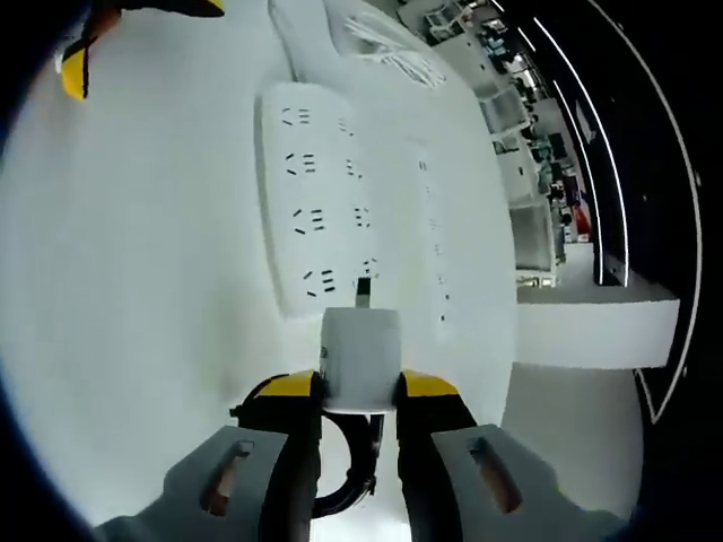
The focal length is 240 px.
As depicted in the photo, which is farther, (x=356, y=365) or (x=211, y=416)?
(x=211, y=416)

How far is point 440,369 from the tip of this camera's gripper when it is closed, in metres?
0.283

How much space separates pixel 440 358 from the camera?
0.356 metres

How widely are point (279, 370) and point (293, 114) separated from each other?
0.707 feet

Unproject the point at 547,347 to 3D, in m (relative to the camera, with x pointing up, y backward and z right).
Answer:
(-0.831, -1.886, 2.016)

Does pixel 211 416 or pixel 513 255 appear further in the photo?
pixel 513 255

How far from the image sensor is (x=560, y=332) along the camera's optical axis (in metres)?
1.763

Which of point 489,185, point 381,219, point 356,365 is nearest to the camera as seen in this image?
point 356,365

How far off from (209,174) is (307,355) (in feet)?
0.563

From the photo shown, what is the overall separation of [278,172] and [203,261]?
0.085m

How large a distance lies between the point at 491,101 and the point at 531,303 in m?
2.087

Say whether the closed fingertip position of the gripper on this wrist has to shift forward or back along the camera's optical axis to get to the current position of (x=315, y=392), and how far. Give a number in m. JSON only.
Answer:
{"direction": "back", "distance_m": 0.044}

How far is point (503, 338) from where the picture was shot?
65.2 cm

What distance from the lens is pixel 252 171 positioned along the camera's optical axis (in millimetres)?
168

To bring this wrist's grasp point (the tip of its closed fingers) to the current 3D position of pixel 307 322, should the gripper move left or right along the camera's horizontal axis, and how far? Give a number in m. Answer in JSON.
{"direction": "left", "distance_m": 0.057}

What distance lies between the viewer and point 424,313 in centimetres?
32.1

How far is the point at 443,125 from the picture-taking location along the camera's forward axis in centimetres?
41.0

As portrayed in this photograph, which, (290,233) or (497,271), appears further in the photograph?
(497,271)

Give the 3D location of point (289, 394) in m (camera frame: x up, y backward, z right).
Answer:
(-0.048, -0.080, -0.027)

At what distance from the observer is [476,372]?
48.6 centimetres

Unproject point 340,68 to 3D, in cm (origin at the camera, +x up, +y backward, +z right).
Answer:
(26.7, -23.1, -2.6)

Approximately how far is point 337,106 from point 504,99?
2.341 m

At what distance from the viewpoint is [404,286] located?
291 mm

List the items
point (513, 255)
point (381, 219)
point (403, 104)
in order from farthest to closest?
point (513, 255) → point (403, 104) → point (381, 219)

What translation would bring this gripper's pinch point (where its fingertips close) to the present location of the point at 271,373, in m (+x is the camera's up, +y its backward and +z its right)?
(-0.030, -0.047, -0.084)

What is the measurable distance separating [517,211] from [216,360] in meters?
1.513

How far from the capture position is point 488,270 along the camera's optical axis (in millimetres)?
523
